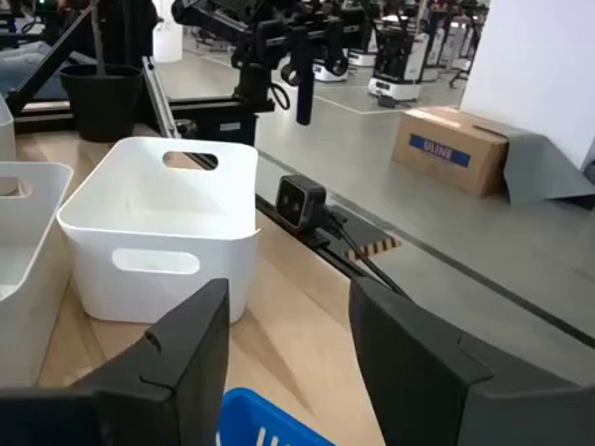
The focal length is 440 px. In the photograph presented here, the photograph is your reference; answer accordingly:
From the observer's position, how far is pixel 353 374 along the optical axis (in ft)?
0.987

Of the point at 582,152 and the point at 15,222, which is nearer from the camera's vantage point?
the point at 15,222

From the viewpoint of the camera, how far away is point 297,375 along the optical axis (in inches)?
11.49

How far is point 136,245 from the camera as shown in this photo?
276mm

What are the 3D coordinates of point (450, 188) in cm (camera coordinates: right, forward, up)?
(94.8, 281.9, 21.5)

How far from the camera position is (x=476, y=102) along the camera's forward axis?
9.842 feet

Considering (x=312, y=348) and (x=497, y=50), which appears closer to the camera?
(x=312, y=348)

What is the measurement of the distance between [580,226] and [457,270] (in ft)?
3.432

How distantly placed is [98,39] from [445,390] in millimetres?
705

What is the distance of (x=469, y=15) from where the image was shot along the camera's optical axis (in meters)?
3.759

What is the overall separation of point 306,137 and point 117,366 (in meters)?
3.376

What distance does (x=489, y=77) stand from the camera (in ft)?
9.537

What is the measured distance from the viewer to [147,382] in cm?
5.6

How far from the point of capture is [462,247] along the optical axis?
2157 millimetres

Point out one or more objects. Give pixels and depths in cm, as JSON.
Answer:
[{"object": "cardboard box", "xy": [453, 149], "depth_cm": 282.5}]

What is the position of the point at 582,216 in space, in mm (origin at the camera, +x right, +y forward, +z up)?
(1636, 2662, 35)

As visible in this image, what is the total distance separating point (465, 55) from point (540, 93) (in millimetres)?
1722

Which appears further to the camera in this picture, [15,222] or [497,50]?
[497,50]
